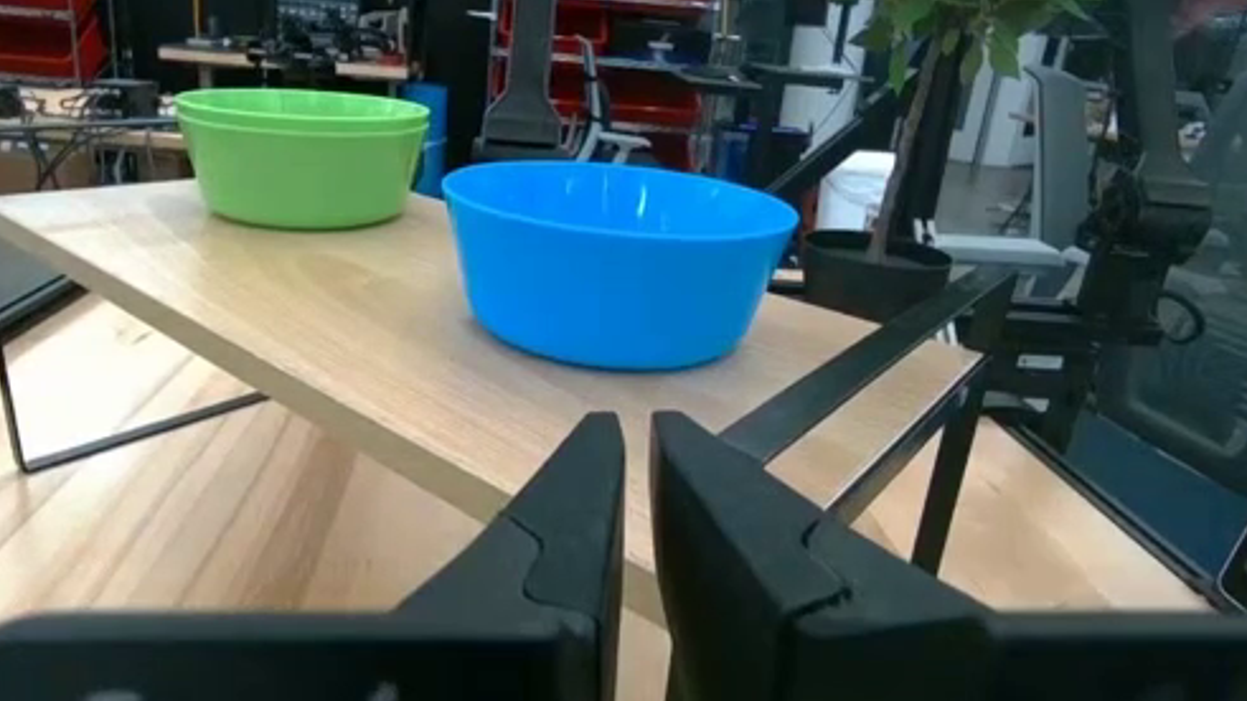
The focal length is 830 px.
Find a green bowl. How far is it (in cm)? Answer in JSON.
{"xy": [285, 179], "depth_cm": 35.9}
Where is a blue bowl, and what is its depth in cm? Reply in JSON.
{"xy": [618, 255], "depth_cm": 22.9}
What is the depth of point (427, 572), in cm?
40.4
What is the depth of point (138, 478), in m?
0.45
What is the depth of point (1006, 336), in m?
0.80
